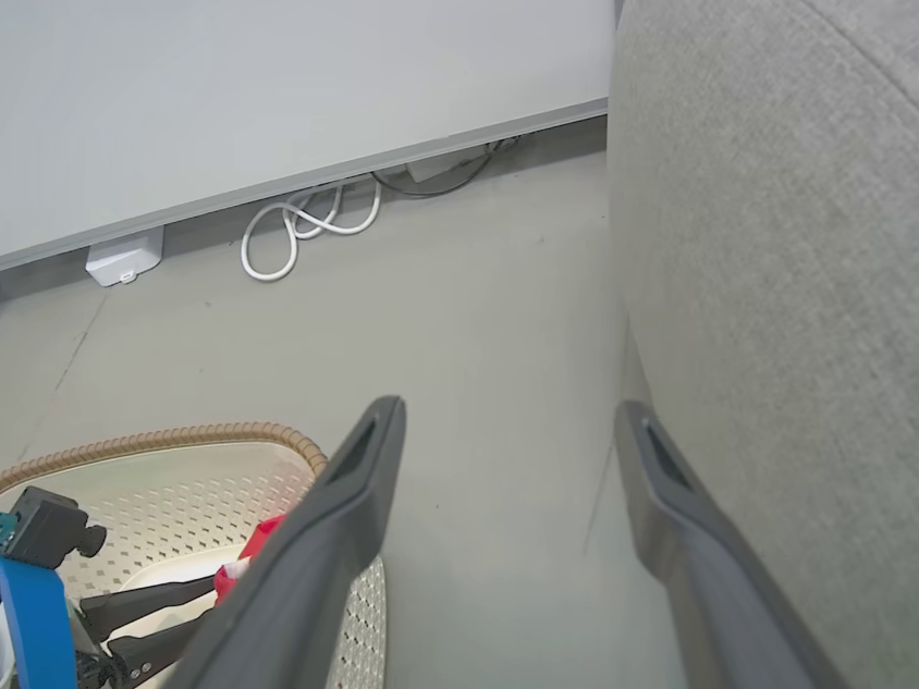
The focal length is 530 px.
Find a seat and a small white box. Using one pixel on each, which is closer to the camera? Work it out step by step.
Seat: at (910, 273), depth: about 10.6 cm
Small white box: at (121, 261), depth: about 70.8 cm
Depths: 10.6 < 70.8
Closer to the camera: seat
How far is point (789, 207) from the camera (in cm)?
14.1
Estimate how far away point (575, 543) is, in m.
0.407
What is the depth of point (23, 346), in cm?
68.0
